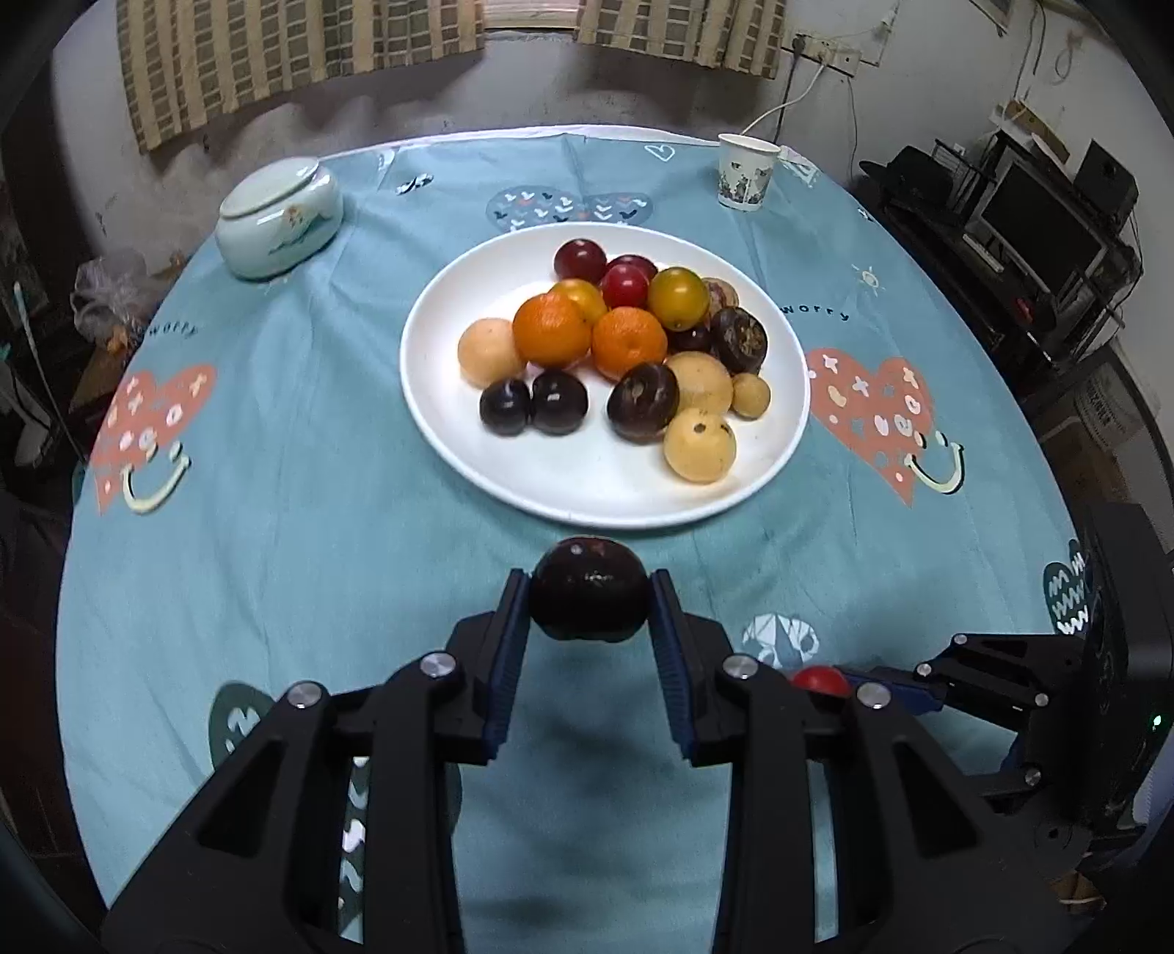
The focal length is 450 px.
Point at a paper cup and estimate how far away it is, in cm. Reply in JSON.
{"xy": [745, 171], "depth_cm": 38.9}
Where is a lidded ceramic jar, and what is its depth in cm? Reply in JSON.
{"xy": [279, 219], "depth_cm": 27.7}
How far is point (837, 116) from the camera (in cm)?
81.2
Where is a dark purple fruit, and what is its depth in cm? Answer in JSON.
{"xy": [590, 596], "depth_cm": 11.0}
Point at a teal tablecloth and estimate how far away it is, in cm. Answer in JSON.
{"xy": [294, 514], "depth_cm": 21.4}
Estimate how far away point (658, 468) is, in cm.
24.6
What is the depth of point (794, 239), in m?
0.41
